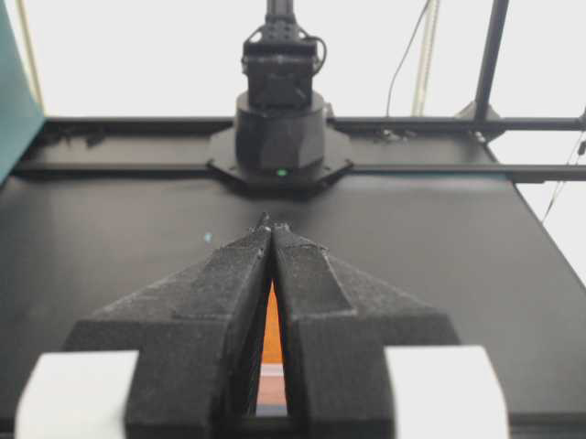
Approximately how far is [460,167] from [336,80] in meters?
0.40

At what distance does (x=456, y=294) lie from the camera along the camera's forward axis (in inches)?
23.38

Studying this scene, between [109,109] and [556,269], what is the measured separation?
2.926ft

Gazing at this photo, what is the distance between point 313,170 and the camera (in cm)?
78.1

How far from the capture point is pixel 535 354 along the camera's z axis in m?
0.52

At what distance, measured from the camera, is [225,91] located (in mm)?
1160

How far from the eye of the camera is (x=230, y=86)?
1154 millimetres

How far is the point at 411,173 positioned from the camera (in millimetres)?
822

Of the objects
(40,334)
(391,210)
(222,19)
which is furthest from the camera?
(222,19)

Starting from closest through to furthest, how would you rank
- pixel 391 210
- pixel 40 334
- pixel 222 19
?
pixel 40 334
pixel 391 210
pixel 222 19

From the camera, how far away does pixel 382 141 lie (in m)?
0.91

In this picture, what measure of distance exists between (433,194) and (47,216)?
49.3cm

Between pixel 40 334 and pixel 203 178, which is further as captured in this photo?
pixel 203 178

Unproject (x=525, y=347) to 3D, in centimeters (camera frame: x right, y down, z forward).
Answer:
(22.1, 12.1, 53.0)

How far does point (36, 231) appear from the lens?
681 millimetres

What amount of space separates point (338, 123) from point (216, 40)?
31.7cm

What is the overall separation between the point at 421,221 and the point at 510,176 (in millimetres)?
206

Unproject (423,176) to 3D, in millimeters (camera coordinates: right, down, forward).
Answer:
(197, -54, 815)

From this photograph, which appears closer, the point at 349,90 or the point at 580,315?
the point at 580,315

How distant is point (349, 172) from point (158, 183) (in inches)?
10.34

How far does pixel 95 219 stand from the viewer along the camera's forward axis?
70.4 centimetres

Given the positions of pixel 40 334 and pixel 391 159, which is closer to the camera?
pixel 40 334

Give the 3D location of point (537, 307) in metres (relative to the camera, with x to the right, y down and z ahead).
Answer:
(0.254, 0.092, 0.580)
